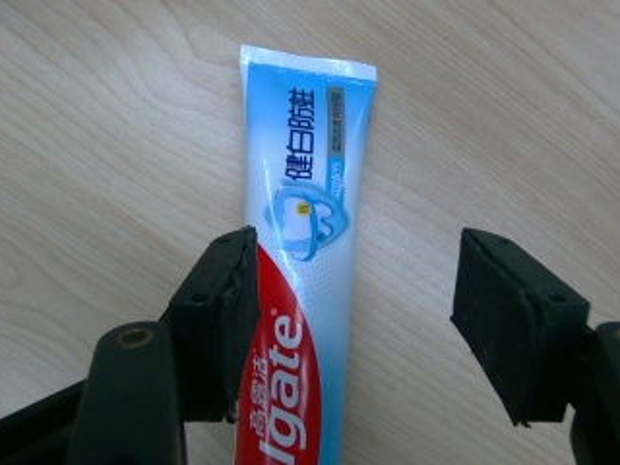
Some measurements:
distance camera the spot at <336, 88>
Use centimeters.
approx. 17.6 cm
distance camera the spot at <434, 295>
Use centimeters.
approx. 18.1 cm
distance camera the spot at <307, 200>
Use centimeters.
approx. 15.8 cm
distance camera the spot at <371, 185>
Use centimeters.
approx. 18.3 cm
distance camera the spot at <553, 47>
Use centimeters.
approx. 19.3 cm
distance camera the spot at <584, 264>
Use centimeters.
approx. 18.5 cm
